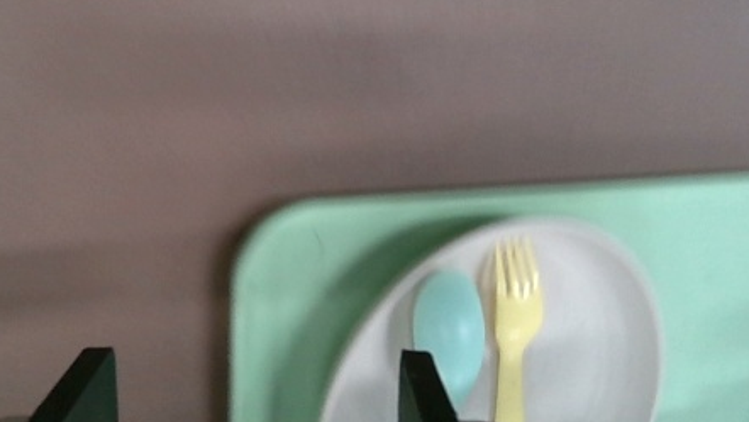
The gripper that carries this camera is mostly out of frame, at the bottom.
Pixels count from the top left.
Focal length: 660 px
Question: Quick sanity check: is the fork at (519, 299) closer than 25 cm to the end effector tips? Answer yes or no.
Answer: yes

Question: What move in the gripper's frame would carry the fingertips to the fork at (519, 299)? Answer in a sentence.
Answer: Shift 11.9 cm to the right, 2.0 cm down and 15.5 cm forward.

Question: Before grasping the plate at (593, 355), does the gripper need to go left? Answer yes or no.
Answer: no

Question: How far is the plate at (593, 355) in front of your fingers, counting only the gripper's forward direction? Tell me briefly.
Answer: Estimated 17.3 cm.

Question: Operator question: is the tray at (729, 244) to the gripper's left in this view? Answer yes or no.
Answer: no

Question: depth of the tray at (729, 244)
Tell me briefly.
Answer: That's 36.1 cm.

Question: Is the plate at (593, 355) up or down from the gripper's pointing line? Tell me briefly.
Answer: Shift down.

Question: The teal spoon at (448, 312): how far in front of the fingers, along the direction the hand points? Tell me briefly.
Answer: 14.0 cm more.

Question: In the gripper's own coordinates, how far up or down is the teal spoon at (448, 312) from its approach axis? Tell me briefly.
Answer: Move the gripper 2.2 cm down.

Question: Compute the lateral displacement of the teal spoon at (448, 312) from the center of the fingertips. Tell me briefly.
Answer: 8.1 cm to the right.

